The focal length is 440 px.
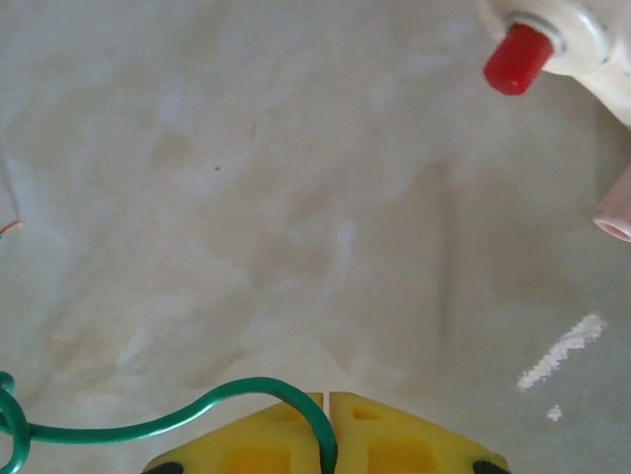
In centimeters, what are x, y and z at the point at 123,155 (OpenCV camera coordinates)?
(-5.6, -2.4, 12.9)

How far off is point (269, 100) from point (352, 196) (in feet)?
0.11

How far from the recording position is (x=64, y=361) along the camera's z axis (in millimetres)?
133

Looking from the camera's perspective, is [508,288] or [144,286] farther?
[144,286]

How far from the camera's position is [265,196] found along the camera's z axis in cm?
11.9

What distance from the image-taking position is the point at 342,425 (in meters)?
0.07

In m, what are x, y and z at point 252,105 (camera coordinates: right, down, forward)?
(-0.017, -0.036, 0.120)

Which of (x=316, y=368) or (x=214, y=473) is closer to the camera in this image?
(x=214, y=473)

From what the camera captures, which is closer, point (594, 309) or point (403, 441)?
point (403, 441)

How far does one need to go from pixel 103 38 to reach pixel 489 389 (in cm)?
14.5

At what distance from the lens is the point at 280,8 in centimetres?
11.8

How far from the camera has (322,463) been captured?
65 millimetres

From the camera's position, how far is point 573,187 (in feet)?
0.34

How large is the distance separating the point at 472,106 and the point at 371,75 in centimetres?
2.6

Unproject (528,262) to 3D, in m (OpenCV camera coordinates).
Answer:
(0.051, 0.006, 0.104)

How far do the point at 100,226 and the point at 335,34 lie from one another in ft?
0.28

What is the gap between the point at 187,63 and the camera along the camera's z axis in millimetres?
124

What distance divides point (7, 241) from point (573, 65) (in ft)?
0.52

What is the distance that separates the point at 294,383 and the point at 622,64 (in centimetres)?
10.0

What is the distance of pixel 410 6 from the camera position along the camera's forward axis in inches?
4.36

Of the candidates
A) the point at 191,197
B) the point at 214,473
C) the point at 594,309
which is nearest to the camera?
the point at 214,473

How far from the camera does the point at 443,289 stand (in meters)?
0.11

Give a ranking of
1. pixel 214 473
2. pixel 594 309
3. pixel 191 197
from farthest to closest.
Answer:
pixel 191 197, pixel 594 309, pixel 214 473
